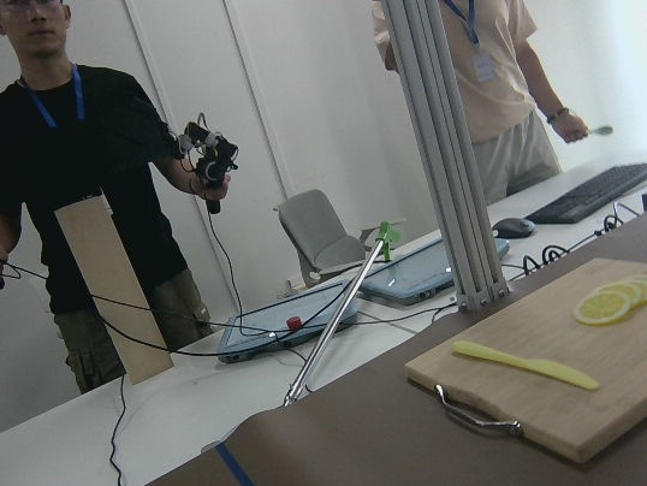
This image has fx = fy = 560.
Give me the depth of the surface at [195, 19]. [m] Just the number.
2.49
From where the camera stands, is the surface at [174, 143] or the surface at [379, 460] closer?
surface at [379, 460]
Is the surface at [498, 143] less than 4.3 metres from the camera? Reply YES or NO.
YES
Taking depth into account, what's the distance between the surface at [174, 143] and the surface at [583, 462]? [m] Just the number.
1.01
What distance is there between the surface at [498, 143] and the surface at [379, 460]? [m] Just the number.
1.44
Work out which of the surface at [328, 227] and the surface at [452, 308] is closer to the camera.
surface at [452, 308]
